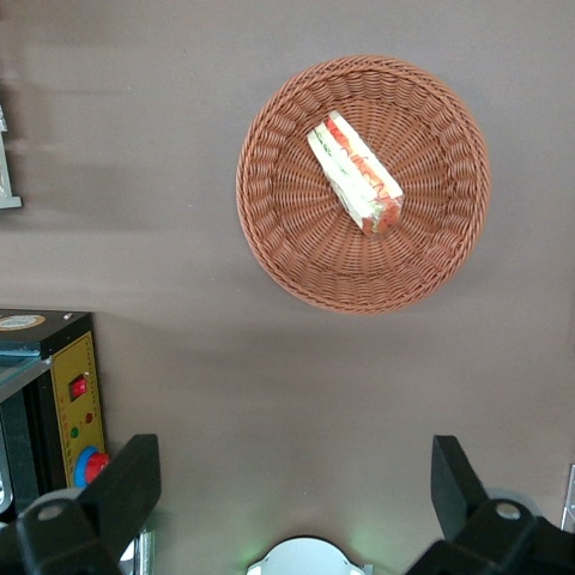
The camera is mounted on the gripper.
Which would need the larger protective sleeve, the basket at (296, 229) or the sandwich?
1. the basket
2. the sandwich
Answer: 1
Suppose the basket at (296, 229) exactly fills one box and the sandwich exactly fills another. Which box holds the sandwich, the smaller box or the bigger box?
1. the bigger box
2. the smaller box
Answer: 2
